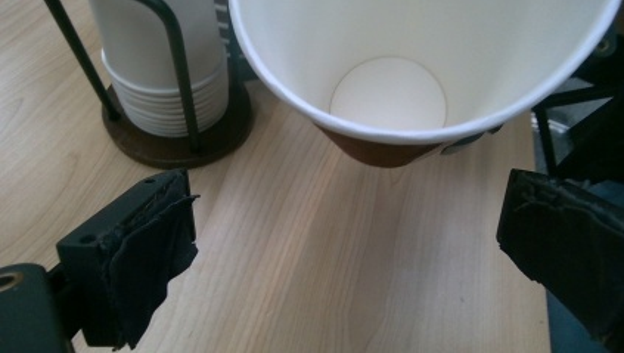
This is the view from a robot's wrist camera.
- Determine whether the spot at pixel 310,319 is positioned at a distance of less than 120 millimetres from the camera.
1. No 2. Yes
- 1
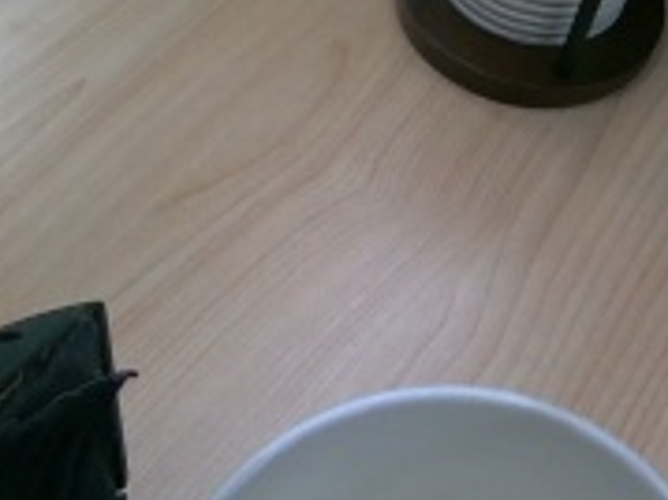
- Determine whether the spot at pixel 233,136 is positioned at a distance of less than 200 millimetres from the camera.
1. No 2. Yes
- 1
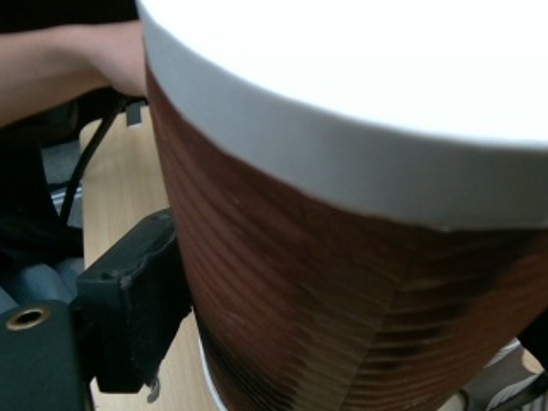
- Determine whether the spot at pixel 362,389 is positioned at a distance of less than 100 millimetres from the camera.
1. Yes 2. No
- 1
